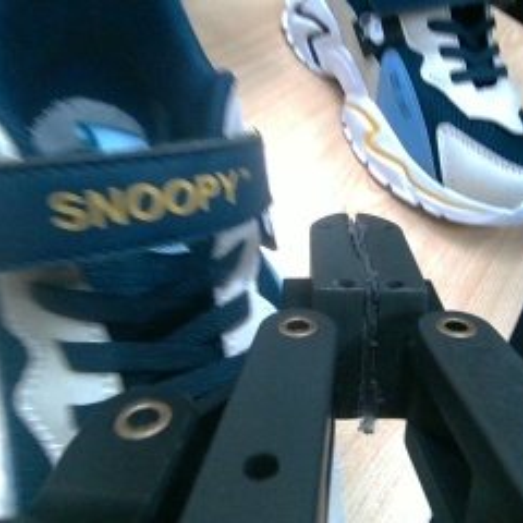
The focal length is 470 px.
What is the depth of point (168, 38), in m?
0.144
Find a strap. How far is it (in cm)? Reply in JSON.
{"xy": [42, 212], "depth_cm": 8.9}
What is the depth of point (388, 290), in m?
0.081
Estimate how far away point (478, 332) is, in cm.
7.4
